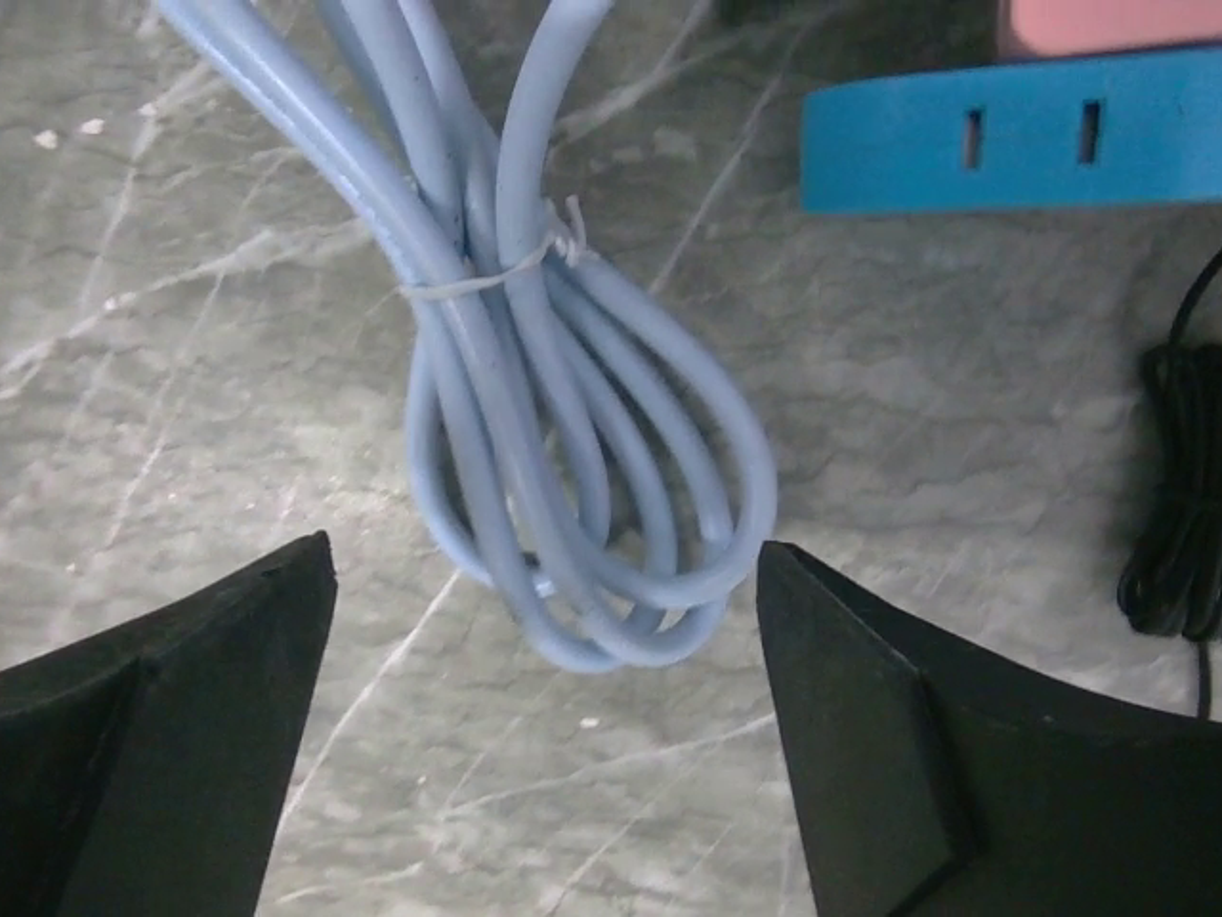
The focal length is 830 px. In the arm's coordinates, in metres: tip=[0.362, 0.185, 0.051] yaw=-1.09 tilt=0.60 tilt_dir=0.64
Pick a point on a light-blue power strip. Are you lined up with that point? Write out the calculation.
Light-blue power strip: at (1127, 128)
Spot straight below the gripper: (550, 546)
Offset right in the image ≈ 0.073 m
Offset up in the image ≈ 0.069 m
Image right, in the arm's axes = (cos(yaw), sin(yaw)) = (cos(-1.09), sin(-1.09)) = (0.462, -0.887)
Image up, in the arm's axes = (-sin(yaw), cos(yaw)) = (0.887, 0.462)
Move = offset right × image right + offset up × image up = 0.073 × (0.462, -0.887) + 0.069 × (0.887, 0.462) = (0.095, -0.033) m
Goal = tip + move = (0.362, 0.185) + (0.095, -0.033) = (0.457, 0.152) m
Length of the move = √(0.095² + (-0.033)²) = 0.101 m
Lined up (within 0.02 m)? 0.101 ≥ 0.02, so no
